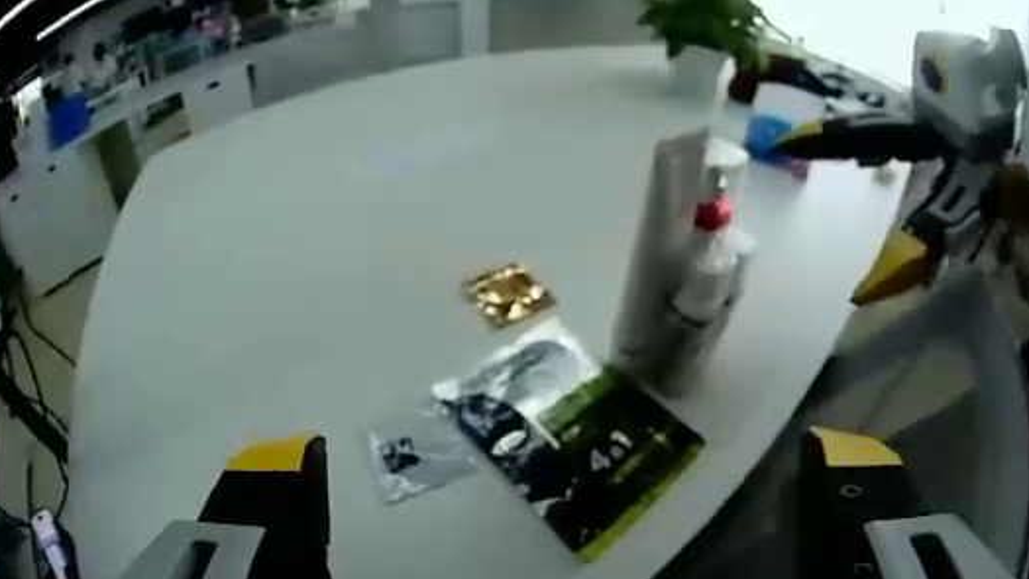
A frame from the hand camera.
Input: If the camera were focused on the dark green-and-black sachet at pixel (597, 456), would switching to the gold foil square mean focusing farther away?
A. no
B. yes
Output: B
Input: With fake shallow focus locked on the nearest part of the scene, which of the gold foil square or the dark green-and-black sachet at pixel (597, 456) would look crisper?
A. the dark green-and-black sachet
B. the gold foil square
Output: A
